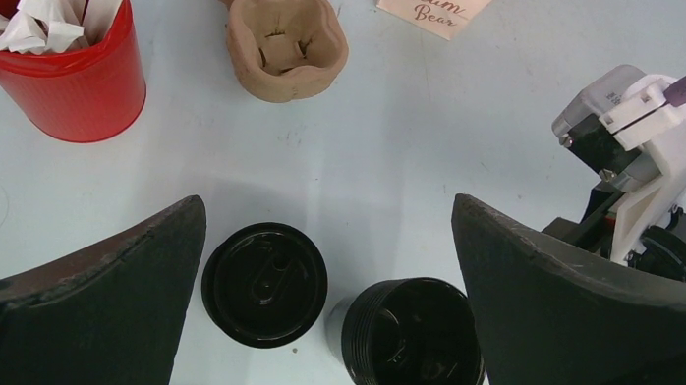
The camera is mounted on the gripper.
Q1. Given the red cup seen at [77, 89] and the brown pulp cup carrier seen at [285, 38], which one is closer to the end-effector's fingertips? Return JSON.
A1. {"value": "red cup"}

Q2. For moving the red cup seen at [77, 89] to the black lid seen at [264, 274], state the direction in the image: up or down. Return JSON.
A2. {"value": "down"}

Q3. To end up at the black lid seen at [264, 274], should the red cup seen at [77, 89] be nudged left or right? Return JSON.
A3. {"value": "right"}

